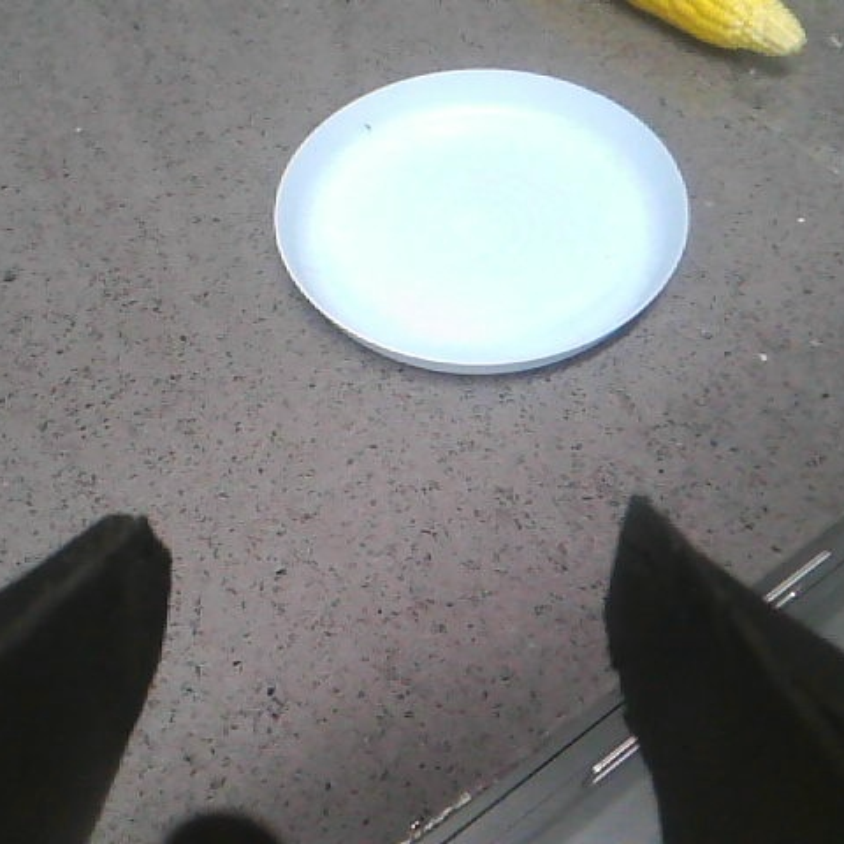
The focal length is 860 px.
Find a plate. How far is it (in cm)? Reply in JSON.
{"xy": [479, 220], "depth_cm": 40.1}
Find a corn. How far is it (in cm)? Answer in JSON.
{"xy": [763, 27], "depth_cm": 43.4}
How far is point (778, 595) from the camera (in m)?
0.300
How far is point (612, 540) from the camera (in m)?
0.314
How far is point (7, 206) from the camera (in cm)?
43.2
